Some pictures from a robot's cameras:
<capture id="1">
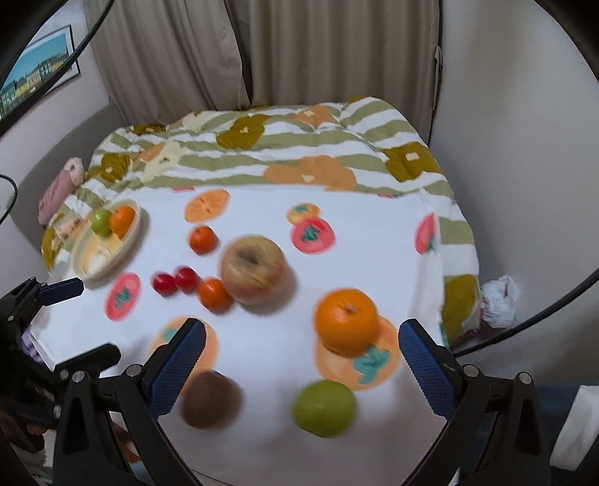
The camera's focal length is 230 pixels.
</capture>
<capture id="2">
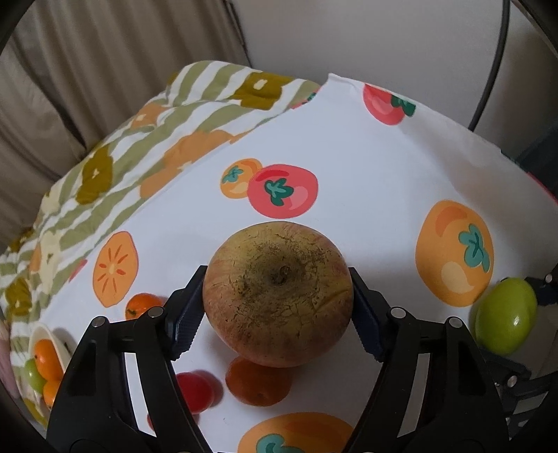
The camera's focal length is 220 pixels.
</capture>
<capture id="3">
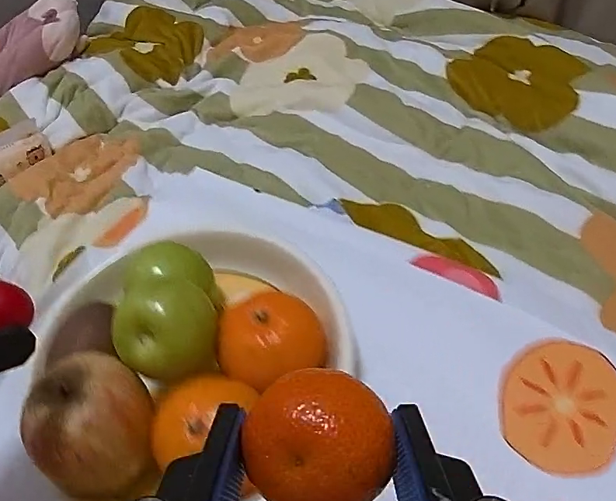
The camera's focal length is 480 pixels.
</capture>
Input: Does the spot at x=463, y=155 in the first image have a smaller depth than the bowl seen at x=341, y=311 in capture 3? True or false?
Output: false
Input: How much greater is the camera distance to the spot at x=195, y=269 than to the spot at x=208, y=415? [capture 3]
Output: 7.3 cm
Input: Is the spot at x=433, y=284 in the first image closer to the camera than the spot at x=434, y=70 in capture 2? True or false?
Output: true
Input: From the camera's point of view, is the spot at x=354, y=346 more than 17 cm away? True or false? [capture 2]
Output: false
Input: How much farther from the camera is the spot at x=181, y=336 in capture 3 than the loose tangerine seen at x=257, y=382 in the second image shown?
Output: 12.6 cm
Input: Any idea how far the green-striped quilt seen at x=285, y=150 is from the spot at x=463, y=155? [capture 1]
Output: 76.3 cm
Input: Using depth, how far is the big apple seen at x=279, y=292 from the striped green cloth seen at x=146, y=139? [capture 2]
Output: 69.2 cm
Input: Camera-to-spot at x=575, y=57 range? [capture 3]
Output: 71.5 cm
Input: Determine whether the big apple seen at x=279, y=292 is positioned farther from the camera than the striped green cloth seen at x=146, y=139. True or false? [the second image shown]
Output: false
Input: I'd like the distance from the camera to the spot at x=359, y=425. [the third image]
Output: 9.9 cm
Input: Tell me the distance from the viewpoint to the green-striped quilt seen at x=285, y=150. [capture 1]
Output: 74.7 cm
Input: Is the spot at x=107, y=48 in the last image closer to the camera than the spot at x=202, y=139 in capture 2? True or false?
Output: false
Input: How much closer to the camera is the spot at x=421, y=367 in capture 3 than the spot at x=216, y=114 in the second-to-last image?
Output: 27.9 cm
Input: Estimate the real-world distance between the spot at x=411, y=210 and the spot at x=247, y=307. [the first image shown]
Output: 26.1 cm
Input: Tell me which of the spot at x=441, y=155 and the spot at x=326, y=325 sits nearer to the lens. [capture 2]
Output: the spot at x=326, y=325
